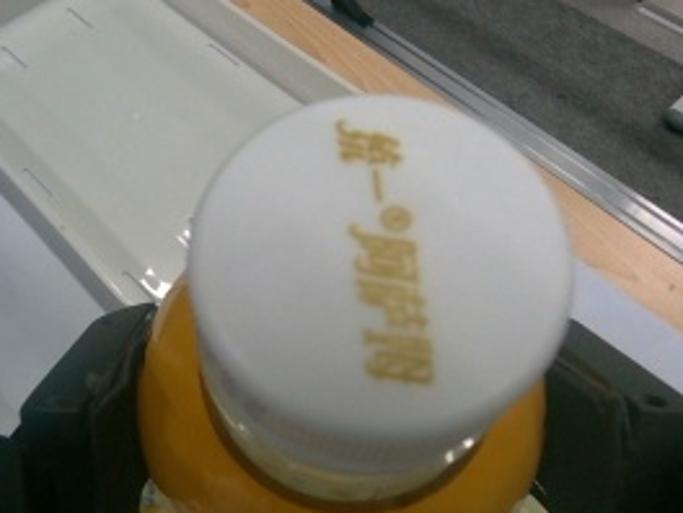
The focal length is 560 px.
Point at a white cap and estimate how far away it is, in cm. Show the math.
Position in the image: (384, 255)
Edge pixels: (194, 315), (567, 252)
Size in pixels = sqrt((567 - 194)^2 + (315 - 252)^2) = 378 px
Real size ≈ 3.4 cm
Depth = focal length * real size / size in pixels = 560 * 3.4 / 378 = 5.0 cm
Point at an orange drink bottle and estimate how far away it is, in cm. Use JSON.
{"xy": [360, 325], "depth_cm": 4.8}
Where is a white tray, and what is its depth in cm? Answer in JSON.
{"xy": [109, 94], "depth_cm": 42.3}
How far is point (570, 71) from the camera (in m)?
1.287
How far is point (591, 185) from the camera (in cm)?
115.9
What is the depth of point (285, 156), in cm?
5.4
